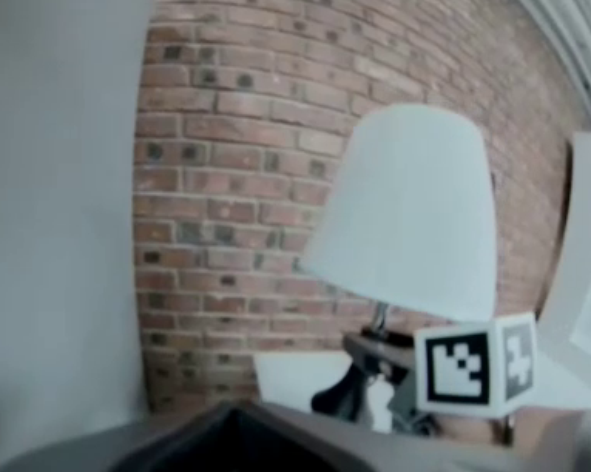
Input: Give the depth of point (412, 312) relative to the camera. In inches, please. Just the number.
Output: 29.7
Input: Estimate the camera's range to point (42, 165). In inches, please. Just the number.
Output: 4.9
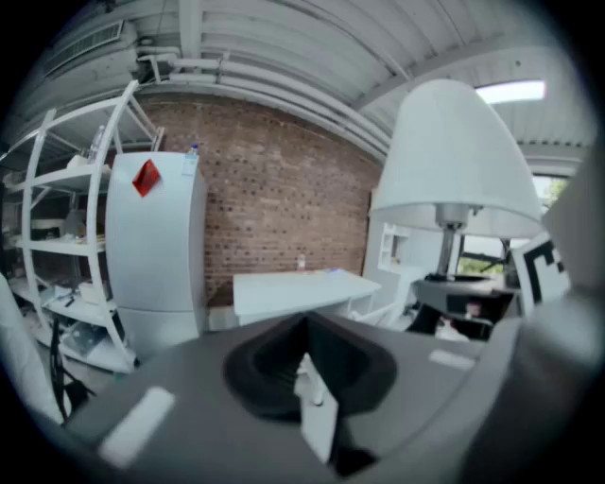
Input: Give the depth of point (183, 236) relative to the camera. In inches, please. Just the number.
Output: 22.9
Input: Estimate the camera's range to point (213, 139). In inches, please. Just the number.
Output: 40.2
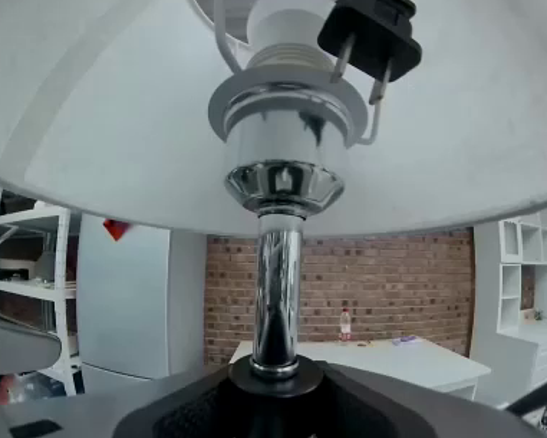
Input: Give the depth of point (438, 384) relative to the camera. In inches, please. Just the number.
Output: 22.1
Input: Estimate the camera's range to point (296, 155). In inches, please. Just the number.
Output: 2.9
